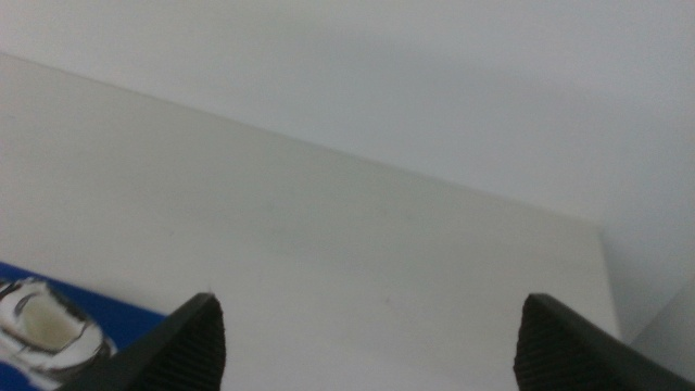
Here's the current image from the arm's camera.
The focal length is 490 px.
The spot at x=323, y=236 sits 0.51 m from the camera.
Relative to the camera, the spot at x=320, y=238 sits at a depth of 0.51 m.
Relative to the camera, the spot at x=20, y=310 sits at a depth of 0.35 m.
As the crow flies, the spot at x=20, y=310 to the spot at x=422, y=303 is 0.33 m.
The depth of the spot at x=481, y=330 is 0.45 m.
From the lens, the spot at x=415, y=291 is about 0.47 m away.
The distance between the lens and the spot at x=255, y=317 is 0.43 m.
